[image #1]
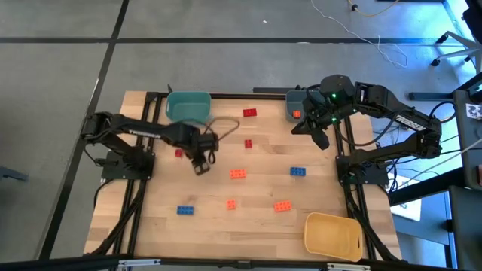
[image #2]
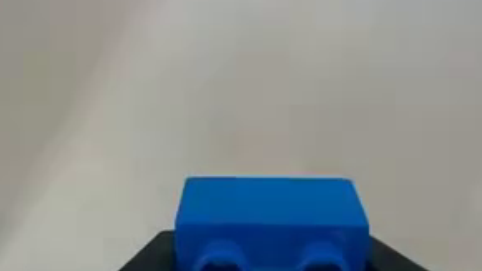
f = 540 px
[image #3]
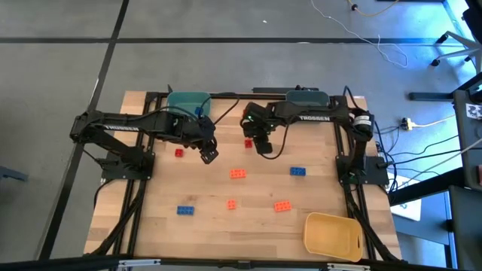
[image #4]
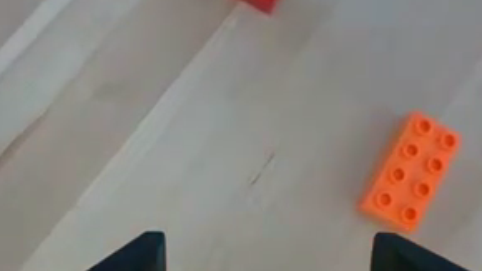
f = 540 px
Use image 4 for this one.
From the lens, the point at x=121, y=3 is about 33.2 centimeters away.
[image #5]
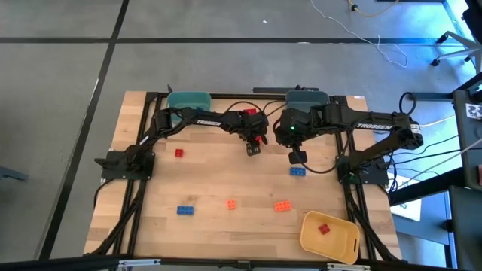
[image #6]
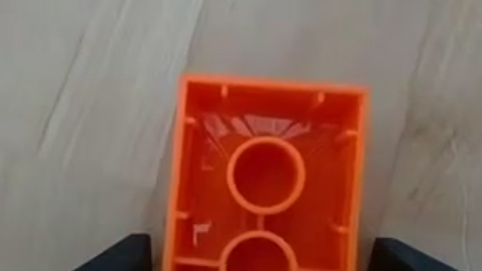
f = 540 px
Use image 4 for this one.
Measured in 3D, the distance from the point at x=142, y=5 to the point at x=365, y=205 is 17.9 centimeters.
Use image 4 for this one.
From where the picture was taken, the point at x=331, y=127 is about 33.0 centimeters away.
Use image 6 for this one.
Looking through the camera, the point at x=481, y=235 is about 10.7 centimeters away.
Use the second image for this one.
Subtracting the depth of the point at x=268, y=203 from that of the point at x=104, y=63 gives 11.3 centimeters.
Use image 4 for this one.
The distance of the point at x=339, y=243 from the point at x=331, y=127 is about 7.0 centimeters.
